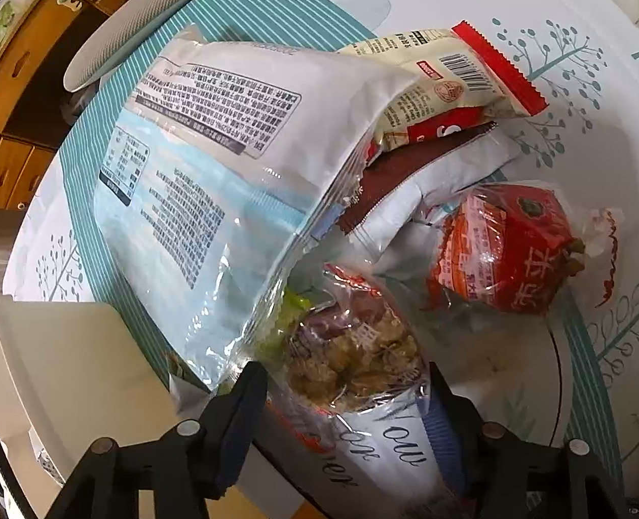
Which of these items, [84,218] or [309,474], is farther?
[84,218]

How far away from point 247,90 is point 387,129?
0.049 meters

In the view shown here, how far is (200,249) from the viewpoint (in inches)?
3.97

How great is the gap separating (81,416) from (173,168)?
0.111 m

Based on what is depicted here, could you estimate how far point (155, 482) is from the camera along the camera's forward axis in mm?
47

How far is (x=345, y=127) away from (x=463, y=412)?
8.7cm

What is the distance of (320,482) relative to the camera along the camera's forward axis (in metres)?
0.124

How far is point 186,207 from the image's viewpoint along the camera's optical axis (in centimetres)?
10.5

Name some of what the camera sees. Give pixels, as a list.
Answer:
- barcoded packet (460, 84)
- white bin (65, 352)

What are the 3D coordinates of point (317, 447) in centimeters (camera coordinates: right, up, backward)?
(-0.2, -8.6, -12.4)

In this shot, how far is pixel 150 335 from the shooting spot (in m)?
0.150

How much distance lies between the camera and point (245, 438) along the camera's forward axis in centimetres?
8.0

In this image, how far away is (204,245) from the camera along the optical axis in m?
0.100

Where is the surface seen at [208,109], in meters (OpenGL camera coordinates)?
(-0.040, 0.055, -0.098)

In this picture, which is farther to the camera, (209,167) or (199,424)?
(209,167)

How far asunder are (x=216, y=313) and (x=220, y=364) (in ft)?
0.058

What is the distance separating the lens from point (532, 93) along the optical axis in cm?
9.2

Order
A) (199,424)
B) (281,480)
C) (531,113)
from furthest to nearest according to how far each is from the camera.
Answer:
(281,480), (531,113), (199,424)
